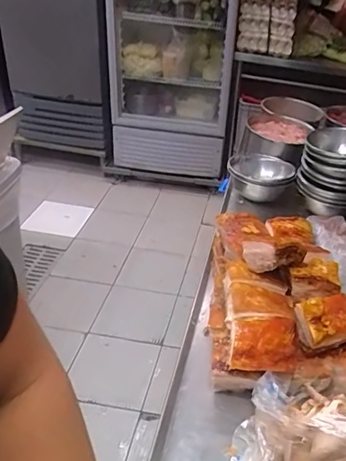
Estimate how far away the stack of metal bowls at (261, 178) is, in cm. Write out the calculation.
Opposite edges: (227, 169), (296, 170)
True size ≈ 17.4 cm
Apparent size = sqrt((296 - 227)^2 + (170 - 169)^2) = 69 px
Focal length ≈ 460 px
Depth = focal length * true size / apparent size = 460 * 17.4 / 69 = 116.0 cm
